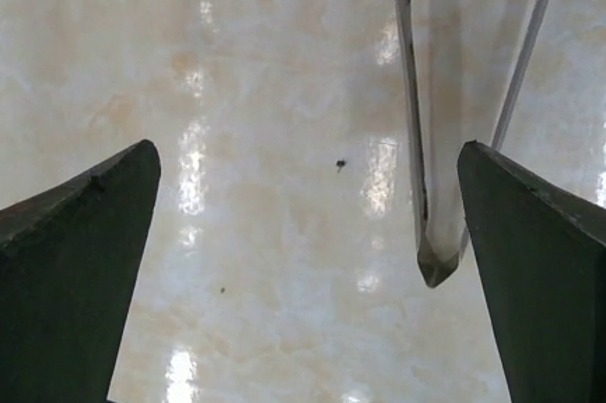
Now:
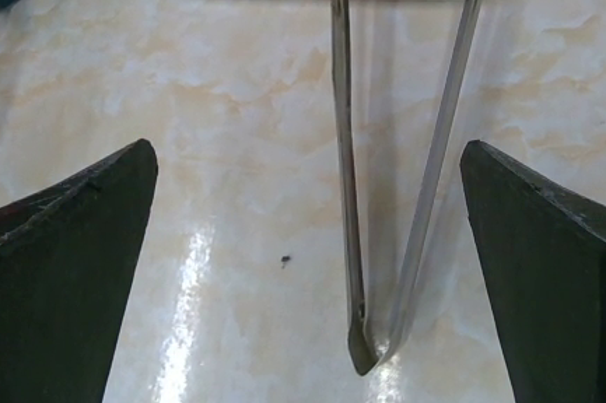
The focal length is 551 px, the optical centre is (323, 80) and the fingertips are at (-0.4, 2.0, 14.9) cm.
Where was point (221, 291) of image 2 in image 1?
[275, 192]
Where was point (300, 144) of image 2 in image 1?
[348, 40]
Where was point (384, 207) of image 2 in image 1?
[447, 112]
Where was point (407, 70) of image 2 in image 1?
out of view
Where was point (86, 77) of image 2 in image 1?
out of view
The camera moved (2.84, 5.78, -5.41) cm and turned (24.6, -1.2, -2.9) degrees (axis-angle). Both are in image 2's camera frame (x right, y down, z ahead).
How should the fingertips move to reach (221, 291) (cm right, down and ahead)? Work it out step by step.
Match in image 1: (275, 192)
Lens distortion: small
Without the rotation = (275, 192) rotated by (-24.6, 1.2, 2.9) degrees = (264, 478)
Parallax in y = 478 − 291 = 187 px
Pixels from centre = 478 − 80 = 398 px
Depth = (focal length × move down − pixels from centre × move ahead) / parallax = (551 × 5.78 − 398 × (-5.41)) / 187 = (3184.78 − (-2153.18)) / 187 = 5337.96 / 187 = 28.5 cm
Right of the camera = (x − centre x) × depth / focal length = (221 − 323) × 28.5 / 551 = -5.3 cm
Down from the camera = (y − centre y) × depth / focal length = (291 − 80) × 28.5 / 551 = 10.9 cm
From the fingertips = (right, down, depth) − fingertips = (-5.3, 10.9, 28.5) − (-0.4, 2.0, 14.9) = (-4.9, 8.9, 13.6) cm
Would the fingertips close on that exact spot? no
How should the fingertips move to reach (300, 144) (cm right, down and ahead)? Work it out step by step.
Match in image 1: (348, 40)
Lens distortion: small
Without the rotation = (348, 40) rotated by (-24.6, 1.2, 2.9) degrees = (358, 287)
Parallax in y = 287 − 144 = 143 px
Pixels from centre = 287 − 80 = 207 px
Depth = (focal length × move down − pixels from centre × move ahead) / parallax = (551 × 5.78 − 207 × (-5.41)) / 143 = (3184.78 − (-1119.87)) / 143 = 4304.65 / 143 = 30.1 cm
Right of the camera = (x − centre x) × depth / focal length = (300 − 323) × 30.1 / 551 = -1.3 cm
Down from the camera = (y − centre y) × depth / focal length = (144 − 80) × 30.1 / 551 = 3.5 cm
From the fingertips = (right, down, depth) − fingertips = (-1.3, 3.5, 30.1) − (-0.4, 2.0, 14.9) = (-0.9, 1.5, 15.2) cm
Would the fingertips close on that exact spot? no
